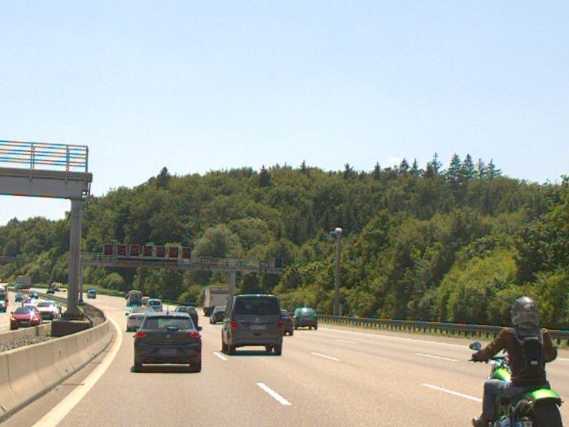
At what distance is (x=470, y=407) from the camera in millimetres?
19919

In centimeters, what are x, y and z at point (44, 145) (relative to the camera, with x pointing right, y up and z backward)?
(-915, 248, -4718)

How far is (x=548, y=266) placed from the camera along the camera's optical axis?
255 ft

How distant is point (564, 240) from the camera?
7717 centimetres

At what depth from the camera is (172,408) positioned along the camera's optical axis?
18891 millimetres

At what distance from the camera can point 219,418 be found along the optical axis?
17395 mm

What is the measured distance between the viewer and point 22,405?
18373 mm

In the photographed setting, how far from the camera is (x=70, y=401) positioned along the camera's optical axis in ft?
66.1

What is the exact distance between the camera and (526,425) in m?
12.2

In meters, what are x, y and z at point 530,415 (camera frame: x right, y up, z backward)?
(2.42, -1.90, -12.28)

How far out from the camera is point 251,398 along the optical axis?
69.9 ft

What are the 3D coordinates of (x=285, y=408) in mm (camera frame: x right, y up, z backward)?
(17, -2872, -19073)
